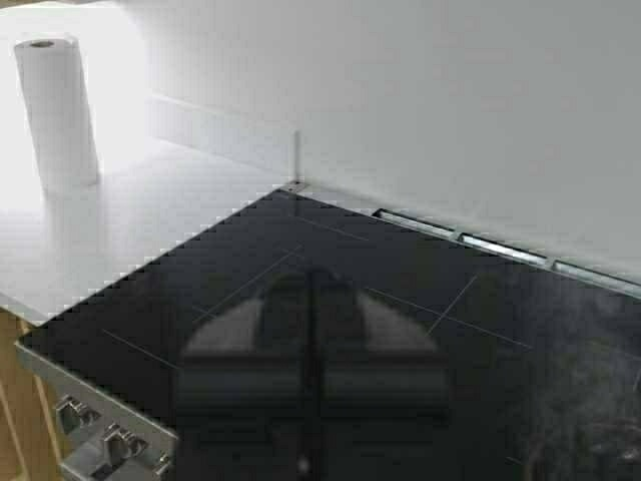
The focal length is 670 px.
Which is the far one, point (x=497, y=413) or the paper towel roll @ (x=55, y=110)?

The paper towel roll @ (x=55, y=110), it's more distant.

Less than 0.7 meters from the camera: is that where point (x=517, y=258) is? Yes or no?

no

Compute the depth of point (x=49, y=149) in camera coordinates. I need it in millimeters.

1196 millimeters, roughly.

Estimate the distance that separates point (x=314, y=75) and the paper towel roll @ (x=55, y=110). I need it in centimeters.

Looks like 45.6 centimeters.

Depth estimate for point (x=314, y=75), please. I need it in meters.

1.179 meters, roughly.

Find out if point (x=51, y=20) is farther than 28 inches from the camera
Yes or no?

yes

